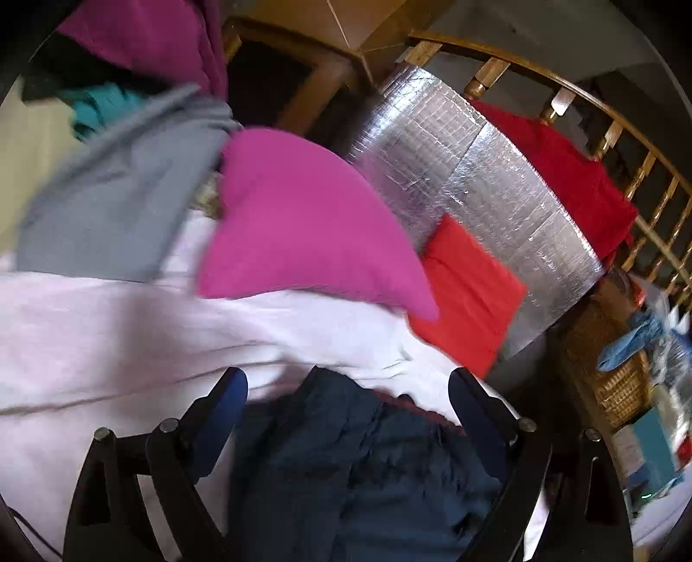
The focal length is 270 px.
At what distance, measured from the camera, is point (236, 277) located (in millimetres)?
252

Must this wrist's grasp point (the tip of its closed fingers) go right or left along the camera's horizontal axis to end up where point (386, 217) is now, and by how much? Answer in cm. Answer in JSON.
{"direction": "right", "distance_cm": 6.4}

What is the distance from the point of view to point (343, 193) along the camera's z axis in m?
0.336

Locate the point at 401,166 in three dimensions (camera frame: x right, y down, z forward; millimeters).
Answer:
(163, -376, 700)

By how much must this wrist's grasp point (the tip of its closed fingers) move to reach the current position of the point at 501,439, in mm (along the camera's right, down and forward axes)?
(49, 10, -67)

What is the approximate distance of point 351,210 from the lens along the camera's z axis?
1.098 feet

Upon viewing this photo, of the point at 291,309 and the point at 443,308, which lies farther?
the point at 443,308

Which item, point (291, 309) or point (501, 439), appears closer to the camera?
point (501, 439)

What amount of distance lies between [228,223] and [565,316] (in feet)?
3.627

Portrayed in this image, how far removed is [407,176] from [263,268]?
0.612 metres

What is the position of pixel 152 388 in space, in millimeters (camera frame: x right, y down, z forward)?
(-181, 88, 192)

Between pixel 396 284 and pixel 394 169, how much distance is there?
1.631 feet

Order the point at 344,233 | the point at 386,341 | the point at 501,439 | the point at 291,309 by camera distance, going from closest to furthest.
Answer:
the point at 501,439, the point at 344,233, the point at 291,309, the point at 386,341

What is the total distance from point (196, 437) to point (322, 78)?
67.3 centimetres

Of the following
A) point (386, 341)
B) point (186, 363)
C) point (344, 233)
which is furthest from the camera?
point (386, 341)

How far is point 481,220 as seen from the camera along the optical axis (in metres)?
0.721

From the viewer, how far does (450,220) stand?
72.2 centimetres

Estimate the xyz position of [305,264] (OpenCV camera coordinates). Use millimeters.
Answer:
(-43, -34, 287)

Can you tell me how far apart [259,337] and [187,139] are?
314 millimetres

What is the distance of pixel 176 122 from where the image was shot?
0.279 m

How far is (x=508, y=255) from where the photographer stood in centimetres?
74.2

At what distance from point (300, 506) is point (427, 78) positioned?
0.912m

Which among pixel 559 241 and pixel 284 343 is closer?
pixel 284 343

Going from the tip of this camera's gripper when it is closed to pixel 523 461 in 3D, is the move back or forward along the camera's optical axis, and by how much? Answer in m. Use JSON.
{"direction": "back", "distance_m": 0.080}

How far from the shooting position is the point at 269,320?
0.365 meters

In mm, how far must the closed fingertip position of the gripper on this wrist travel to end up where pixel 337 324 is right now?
271

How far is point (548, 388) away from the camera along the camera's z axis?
2.847ft
